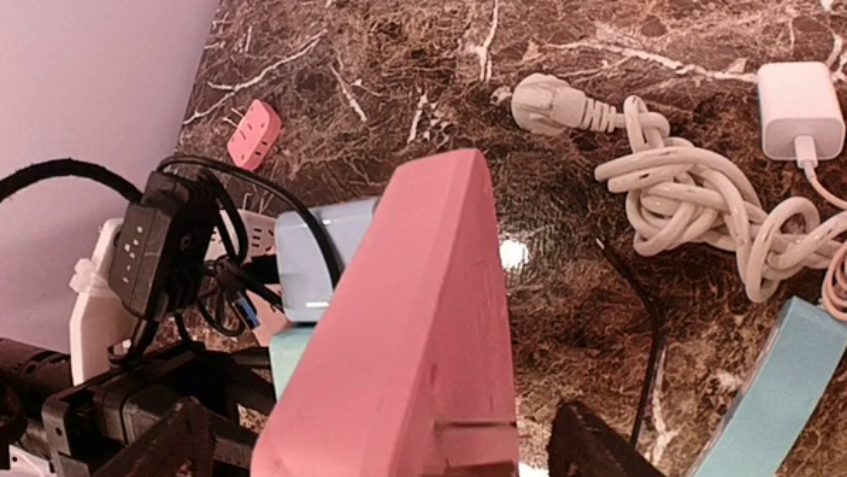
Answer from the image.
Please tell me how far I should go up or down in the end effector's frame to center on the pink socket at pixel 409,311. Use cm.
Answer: Up by 1.5 centimeters
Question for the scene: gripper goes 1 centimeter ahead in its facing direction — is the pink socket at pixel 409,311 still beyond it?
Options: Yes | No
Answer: Yes
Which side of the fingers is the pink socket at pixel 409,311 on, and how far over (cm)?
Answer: Right by 0.6 centimeters
